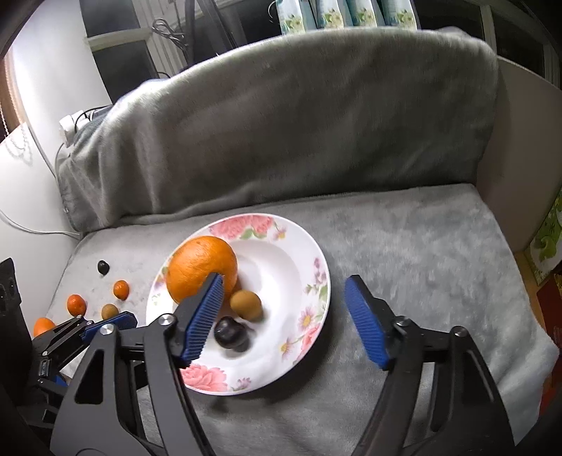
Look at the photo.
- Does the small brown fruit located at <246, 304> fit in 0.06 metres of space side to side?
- Yes.
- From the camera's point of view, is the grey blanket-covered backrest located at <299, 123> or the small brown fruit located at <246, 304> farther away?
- The grey blanket-covered backrest.
